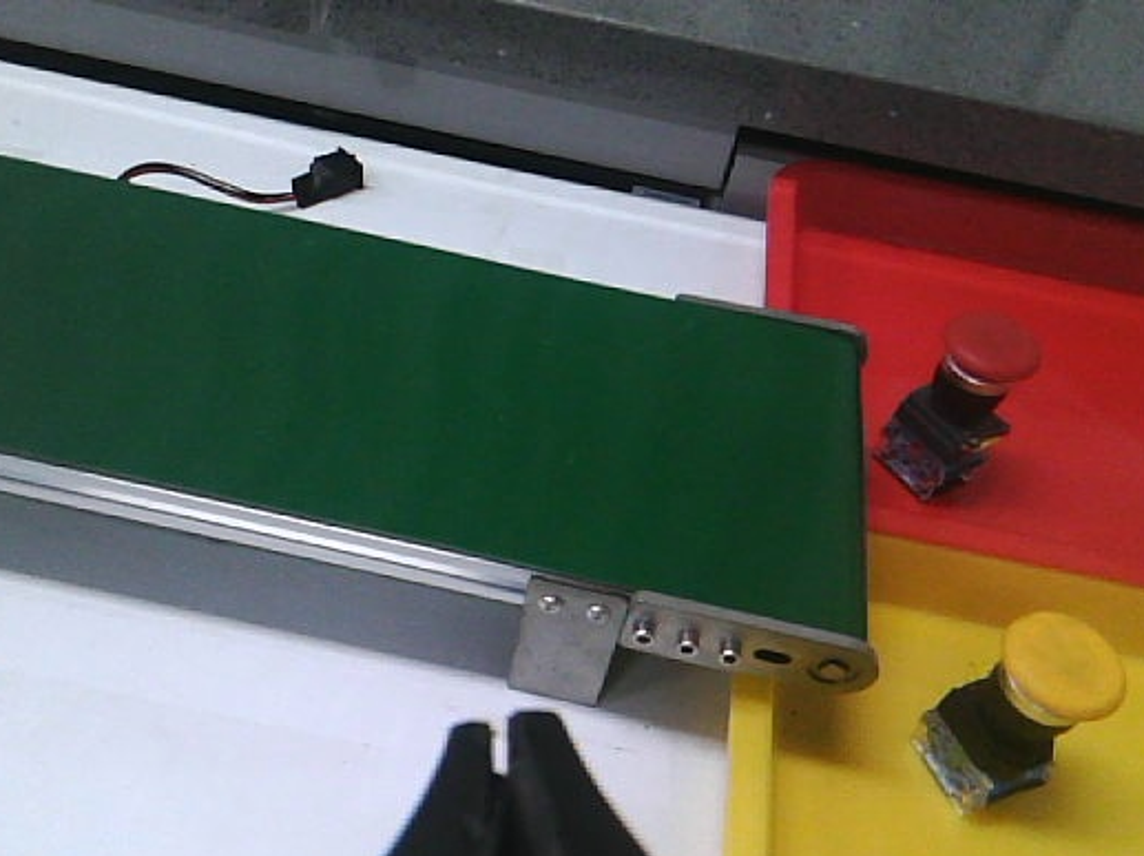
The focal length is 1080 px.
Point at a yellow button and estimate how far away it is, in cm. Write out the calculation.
Pixel: (1065, 673)
Endpoints: (1003, 669), (1122, 669)
Size in pixels = 1122 − 1003 = 119 px
Real size ≈ 3.5 cm
Distance from the camera = focal length × real size / size in pixels = 1080 × 3.5 / 119 = 31.8 cm
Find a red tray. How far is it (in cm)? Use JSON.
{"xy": [1094, 487], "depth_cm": 48.6}
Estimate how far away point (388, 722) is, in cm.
38.9
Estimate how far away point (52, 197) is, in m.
0.44
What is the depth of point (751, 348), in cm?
42.3
